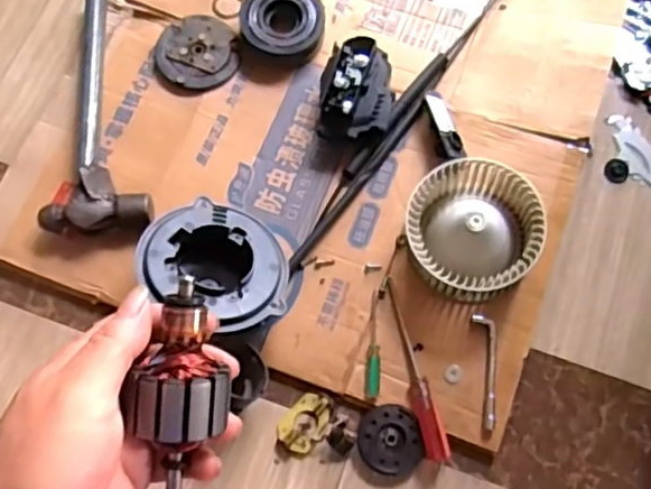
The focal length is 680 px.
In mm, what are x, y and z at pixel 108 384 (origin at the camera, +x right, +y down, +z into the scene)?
(-92, 59, 293)

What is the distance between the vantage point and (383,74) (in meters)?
0.81

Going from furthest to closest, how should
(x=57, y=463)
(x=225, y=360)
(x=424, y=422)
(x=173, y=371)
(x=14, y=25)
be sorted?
1. (x=14, y=25)
2. (x=424, y=422)
3. (x=225, y=360)
4. (x=173, y=371)
5. (x=57, y=463)

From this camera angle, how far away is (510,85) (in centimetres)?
83.1

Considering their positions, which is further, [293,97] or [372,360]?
[293,97]

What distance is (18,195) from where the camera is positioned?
81.3 cm

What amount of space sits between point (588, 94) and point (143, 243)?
53.9 cm

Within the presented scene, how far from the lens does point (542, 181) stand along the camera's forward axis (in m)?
0.77

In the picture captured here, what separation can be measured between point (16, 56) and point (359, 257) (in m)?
0.52

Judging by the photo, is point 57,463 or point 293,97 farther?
point 293,97

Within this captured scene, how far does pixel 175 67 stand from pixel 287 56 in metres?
0.14

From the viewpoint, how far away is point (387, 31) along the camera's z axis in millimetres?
872

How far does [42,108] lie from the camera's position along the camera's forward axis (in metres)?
0.86

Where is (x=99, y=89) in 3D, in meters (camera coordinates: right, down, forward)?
(-0.274, -0.188, 0.833)

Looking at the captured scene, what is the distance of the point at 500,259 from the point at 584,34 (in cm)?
33.4

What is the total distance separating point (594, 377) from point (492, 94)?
0.35m

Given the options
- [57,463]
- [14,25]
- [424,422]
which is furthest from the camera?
[14,25]

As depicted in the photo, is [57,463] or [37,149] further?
[37,149]

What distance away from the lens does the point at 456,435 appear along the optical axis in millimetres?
725

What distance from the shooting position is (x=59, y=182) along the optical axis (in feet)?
2.69

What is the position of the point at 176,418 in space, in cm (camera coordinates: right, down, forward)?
(-6.9, 8.1, 32.3)

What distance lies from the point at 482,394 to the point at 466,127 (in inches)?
12.37

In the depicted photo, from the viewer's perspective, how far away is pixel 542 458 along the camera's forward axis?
2.392 feet
